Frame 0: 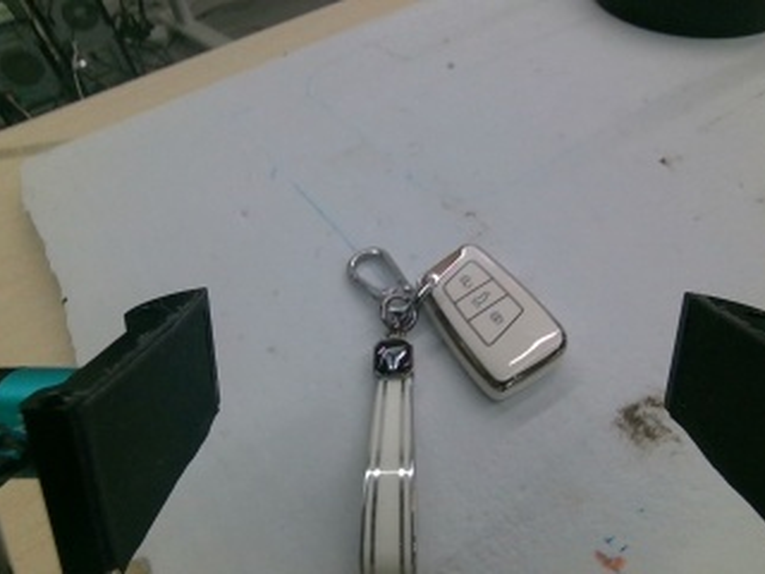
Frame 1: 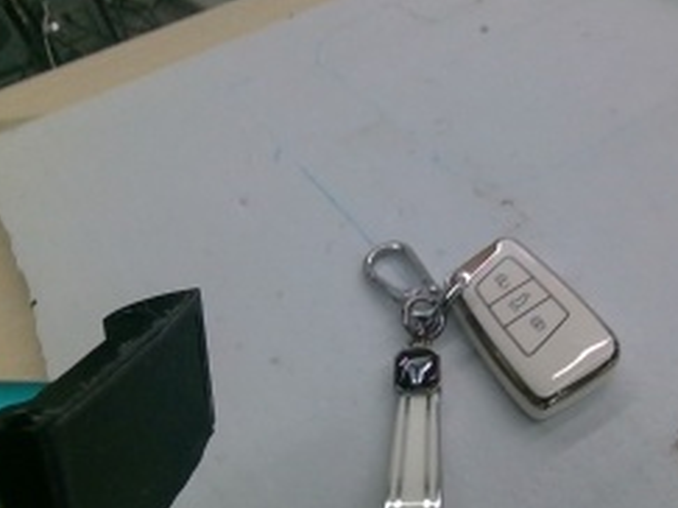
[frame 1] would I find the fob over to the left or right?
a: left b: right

b

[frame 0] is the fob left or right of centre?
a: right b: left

a

